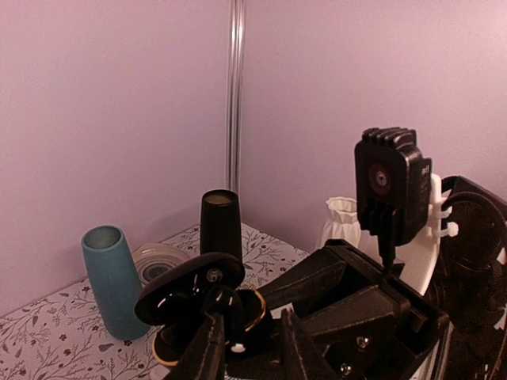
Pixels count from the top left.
Q1. Tell me the gap between the fingertips and the teal cup at pixel (113, 276). [inches] Number only.
A1. 13.8

Q2. How long is a straight line from the fingertips to the white vase at pixel (342, 223)? [inches] Number only.
A2. 14.9

